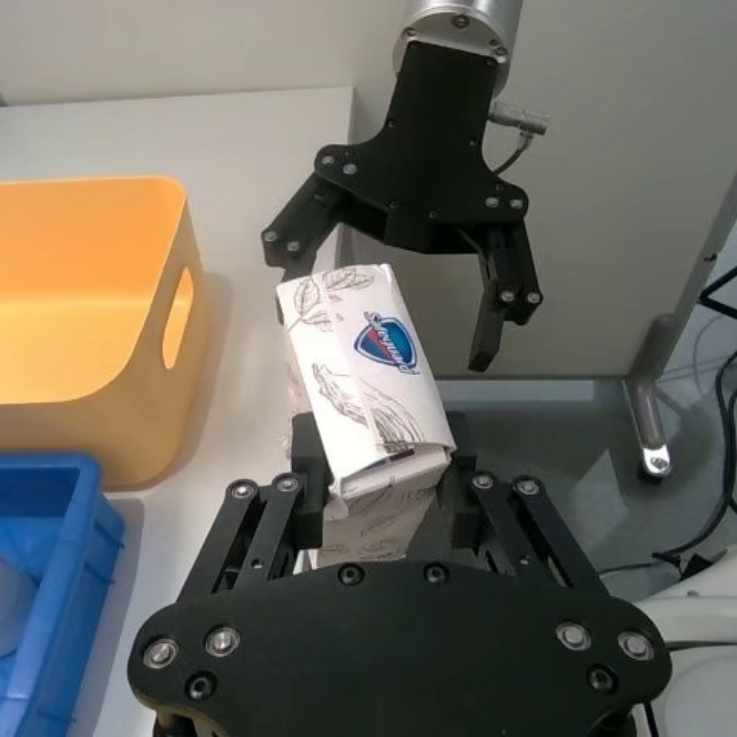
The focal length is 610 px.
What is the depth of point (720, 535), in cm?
116.5
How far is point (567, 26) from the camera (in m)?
0.75
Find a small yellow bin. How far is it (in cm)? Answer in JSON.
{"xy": [40, 307], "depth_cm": 49.2}
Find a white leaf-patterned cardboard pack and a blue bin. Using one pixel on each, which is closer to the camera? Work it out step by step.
White leaf-patterned cardboard pack: pixel (356, 360), depth: about 16.7 cm
Blue bin: pixel (37, 507), depth: about 38.6 cm
Compare the depths: 16.7 < 38.6
Closer: white leaf-patterned cardboard pack
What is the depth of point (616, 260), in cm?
105.5
